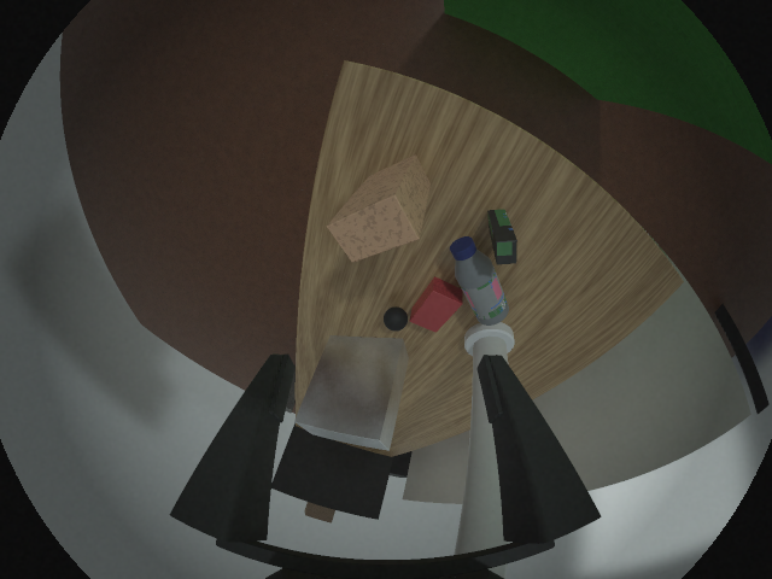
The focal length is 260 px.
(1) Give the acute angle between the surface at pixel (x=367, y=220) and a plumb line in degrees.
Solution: 90 degrees
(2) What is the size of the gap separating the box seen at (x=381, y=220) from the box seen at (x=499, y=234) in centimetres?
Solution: 7 cm
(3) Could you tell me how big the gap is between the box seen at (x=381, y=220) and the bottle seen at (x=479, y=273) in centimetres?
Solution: 7 cm
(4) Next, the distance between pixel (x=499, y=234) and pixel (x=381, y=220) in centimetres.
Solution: 13 cm
